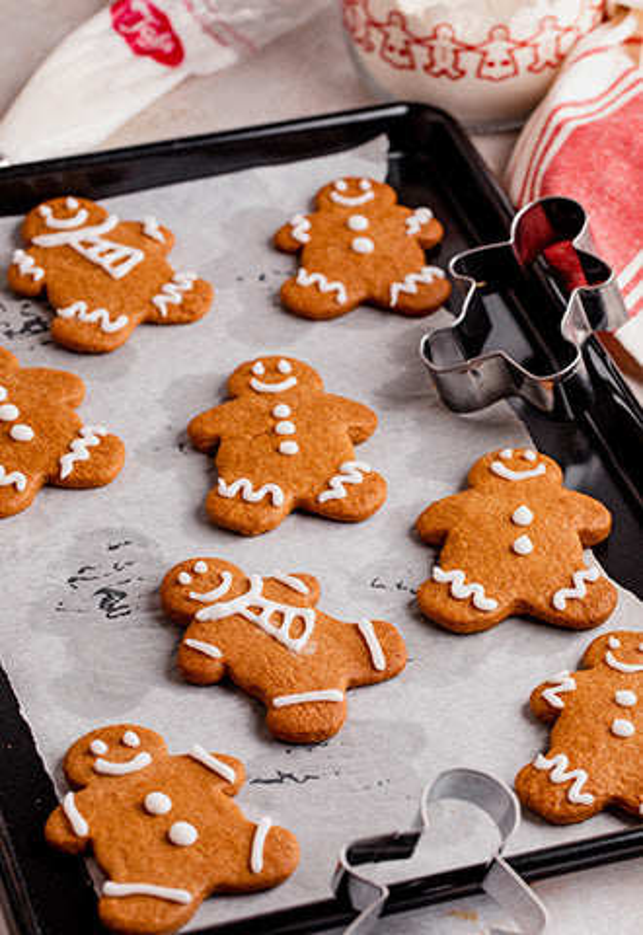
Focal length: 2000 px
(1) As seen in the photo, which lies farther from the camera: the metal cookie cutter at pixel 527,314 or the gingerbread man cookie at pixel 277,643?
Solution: the metal cookie cutter
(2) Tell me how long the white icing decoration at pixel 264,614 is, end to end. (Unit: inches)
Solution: 1.7 inches
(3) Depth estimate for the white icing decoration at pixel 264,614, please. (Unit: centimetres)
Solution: 68.4 centimetres
